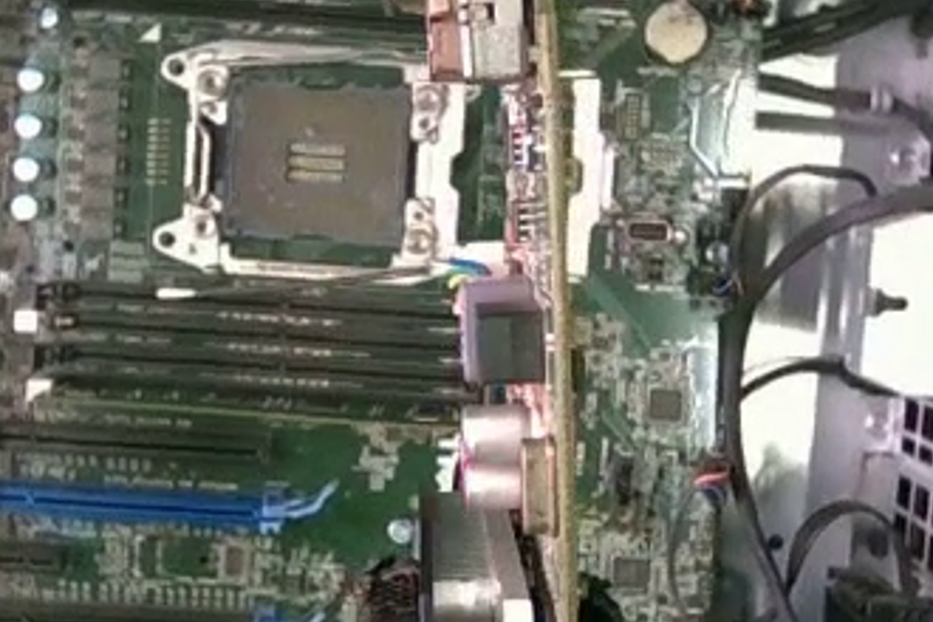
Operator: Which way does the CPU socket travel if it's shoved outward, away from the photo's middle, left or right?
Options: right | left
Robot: left
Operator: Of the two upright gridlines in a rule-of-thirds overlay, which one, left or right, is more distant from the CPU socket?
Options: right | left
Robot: right
